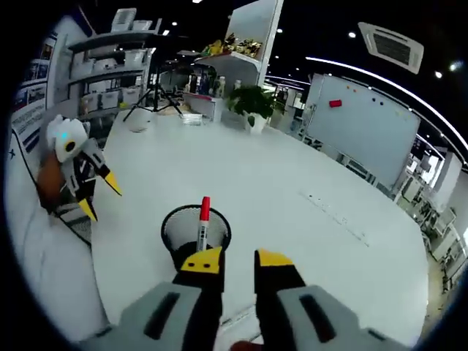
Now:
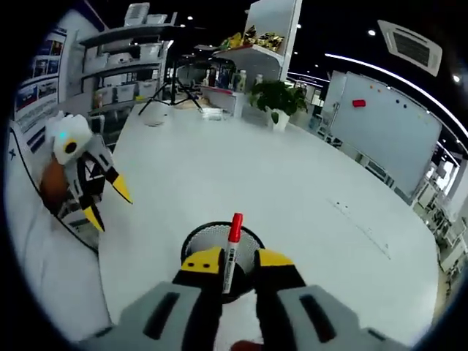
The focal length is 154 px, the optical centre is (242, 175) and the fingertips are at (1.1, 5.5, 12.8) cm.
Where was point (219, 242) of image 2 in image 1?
[192, 222]
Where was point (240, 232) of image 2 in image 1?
[210, 213]
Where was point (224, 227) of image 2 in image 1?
[197, 210]
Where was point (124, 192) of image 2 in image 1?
[115, 186]
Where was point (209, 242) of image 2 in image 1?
[185, 225]
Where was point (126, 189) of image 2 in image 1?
[116, 183]
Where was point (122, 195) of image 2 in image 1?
[113, 188]
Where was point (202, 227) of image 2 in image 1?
[176, 210]
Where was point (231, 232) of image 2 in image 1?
[201, 213]
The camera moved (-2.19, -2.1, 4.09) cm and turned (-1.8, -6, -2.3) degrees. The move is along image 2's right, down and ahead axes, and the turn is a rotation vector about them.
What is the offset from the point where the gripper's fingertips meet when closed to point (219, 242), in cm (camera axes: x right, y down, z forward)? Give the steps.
In image 1: (192, 222)
Lens distortion: small
With the camera's turn undone = (192, 222) rotated by (1.8, 6, 2.3) degrees = (208, 214)
Shift in y = 214 - 242 = -28 px
Pixels from centre = 214 - 175 = 39 px
Depth = (focal length · move down - pixels from centre · move ahead) / shift = (154 · (-2.1) - 39 · 4.09) / (-28) = (-323.4 - 159.51) / (-28) = -482.91 / (-28) = 17.2 cm
Right of the camera ≈ -2.7 cm
Down from the camera ≈ 8.0 cm
From the fingertips = (right, down, depth) - fingertips = (-2.7, 8.0, 17.2) - (1.1, 5.5, 12.8) = (-3.8, 2.5, 4.4) cm
Between the fingers? no
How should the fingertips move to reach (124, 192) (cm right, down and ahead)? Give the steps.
In image 1: (115, 186)
Lens distortion: too large to triangulate
Depth ≈ 18.5 cm
Right of the camera ≈ -18.0 cm
Down from the camera ≈ 2.6 cm
From the fingertips = (right, down, depth) - fingertips = (-18.0, 2.6, 18.5) - (1.1, 5.5, 12.8) = (-19.1, -2.9, 5.7) cm
Between the fingers? no
